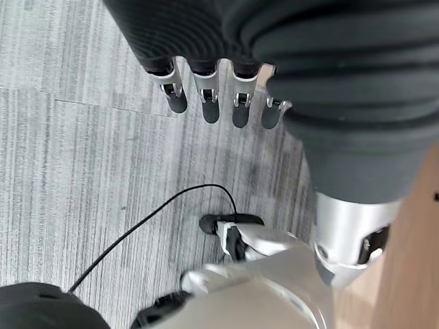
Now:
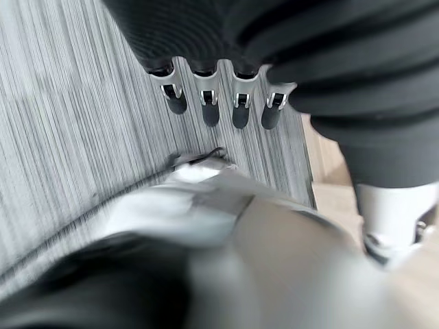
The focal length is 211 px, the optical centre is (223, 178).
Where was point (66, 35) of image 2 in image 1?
hidden
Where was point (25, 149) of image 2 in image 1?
[79, 147]
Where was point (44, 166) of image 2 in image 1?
[90, 168]
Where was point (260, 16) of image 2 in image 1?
on the gripper
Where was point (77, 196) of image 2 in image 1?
[107, 206]
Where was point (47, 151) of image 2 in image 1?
[98, 157]
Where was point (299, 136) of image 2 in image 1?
hidden
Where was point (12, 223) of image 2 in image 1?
[41, 209]
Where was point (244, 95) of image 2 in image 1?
on the gripper
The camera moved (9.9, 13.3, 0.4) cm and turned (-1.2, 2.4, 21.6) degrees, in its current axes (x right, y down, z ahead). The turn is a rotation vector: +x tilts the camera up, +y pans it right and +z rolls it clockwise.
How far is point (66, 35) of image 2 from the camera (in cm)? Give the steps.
In image 1: hidden, so can't triangulate
Depth by eye ≈ 54.2 cm
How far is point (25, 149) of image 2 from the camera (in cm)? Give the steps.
In image 1: (79, 147)
Lens distortion: small
With the camera's turn undone = (79, 147) rotated by (1.2, -2.4, -21.6) degrees = (64, 200)
Disparity in y = 200 - 149 = 51 px
Pixels from centre = 200 - 178 = 22 px
Depth = (focal length × move down - pixels from centre × move ahead) / disparity = (211 × 13.3 - 22 × 0.4) / 51 = (2806.3 - 8.8) / 51 = 2797.5 / 51 = 54.9 cm
